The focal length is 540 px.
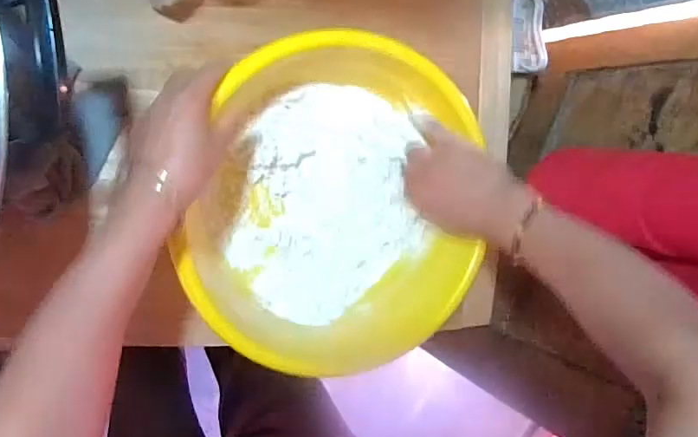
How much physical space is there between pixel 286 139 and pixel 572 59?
0.538m

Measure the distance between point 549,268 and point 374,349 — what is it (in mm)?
182

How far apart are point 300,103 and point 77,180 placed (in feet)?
0.772

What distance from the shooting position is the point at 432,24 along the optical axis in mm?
626

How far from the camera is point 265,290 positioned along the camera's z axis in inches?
21.24

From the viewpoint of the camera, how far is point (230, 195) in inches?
20.55

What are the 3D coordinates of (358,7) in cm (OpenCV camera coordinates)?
(1.2, -24.7, 59.4)

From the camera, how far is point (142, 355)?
810 mm

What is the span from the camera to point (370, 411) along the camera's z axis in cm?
136.3

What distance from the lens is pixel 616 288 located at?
322mm

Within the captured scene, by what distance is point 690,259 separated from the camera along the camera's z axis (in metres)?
0.426

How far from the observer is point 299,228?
1.821 feet

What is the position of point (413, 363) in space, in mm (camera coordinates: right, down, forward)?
(167, 376, 1341)

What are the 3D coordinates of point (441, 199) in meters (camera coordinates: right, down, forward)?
(0.084, -0.017, 0.482)

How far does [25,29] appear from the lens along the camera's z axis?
25.2 cm

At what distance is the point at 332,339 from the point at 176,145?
0.244 metres

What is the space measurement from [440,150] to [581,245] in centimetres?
17.2
